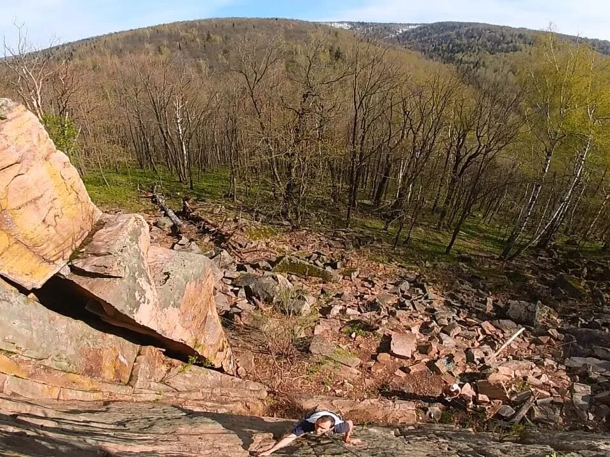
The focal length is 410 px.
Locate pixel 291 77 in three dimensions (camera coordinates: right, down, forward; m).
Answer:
(-0.72, -8.56, 23.12)

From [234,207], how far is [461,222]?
12372mm

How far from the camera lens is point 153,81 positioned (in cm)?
3145

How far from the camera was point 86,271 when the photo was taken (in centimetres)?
658

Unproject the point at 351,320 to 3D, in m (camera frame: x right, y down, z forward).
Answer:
(1.40, 2.79, 12.29)

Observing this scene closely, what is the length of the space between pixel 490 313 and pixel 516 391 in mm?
4485

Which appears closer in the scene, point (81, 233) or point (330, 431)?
point (330, 431)

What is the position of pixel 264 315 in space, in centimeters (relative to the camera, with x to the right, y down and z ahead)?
(-115, 247, 1160)

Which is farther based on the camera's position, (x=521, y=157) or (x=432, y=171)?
(x=432, y=171)

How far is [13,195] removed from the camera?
241 inches

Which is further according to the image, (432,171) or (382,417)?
(432,171)

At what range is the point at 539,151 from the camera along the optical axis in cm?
1951

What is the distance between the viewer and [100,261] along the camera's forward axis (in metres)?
6.68

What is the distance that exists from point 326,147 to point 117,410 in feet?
51.1

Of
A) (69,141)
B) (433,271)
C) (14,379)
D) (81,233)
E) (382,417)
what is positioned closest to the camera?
(14,379)

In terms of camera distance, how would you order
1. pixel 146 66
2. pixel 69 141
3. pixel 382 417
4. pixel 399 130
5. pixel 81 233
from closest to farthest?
1. pixel 81 233
2. pixel 382 417
3. pixel 69 141
4. pixel 399 130
5. pixel 146 66

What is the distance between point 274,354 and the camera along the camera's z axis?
1004 cm

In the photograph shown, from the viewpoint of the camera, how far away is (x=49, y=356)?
607cm

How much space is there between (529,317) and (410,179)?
437 inches

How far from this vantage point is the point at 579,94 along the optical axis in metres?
16.6

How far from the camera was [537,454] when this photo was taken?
5.56 meters

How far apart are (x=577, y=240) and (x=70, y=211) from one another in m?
31.4

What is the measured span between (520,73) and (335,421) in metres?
21.1
